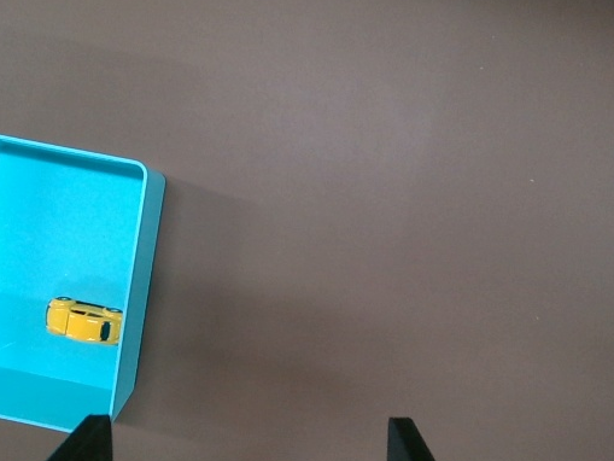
Prompt: need distance pixel (x=553, y=127) to pixel (x=493, y=421)
Measure in mm. Digits only.
Response: 385

Prompt: need distance pixel (x=607, y=126) to pixel (x=366, y=418)
Measure in mm. Digits only.
Response: 475

Prompt: need distance pixel (x=399, y=222) to pixel (x=272, y=164)
Measure in mm. Digits only.
Response: 177

Prompt: Estimate the distance from the camera to pixel (x=607, y=126). Measure in mm. Digits only.
Response: 594

Prompt: From this vantage point, how far off is pixel (x=553, y=127) in mm? Digits only.
Response: 593

Prompt: Estimate how far from the lens pixel (x=272, y=164) is. Measure in mm. Digits only.
Response: 593

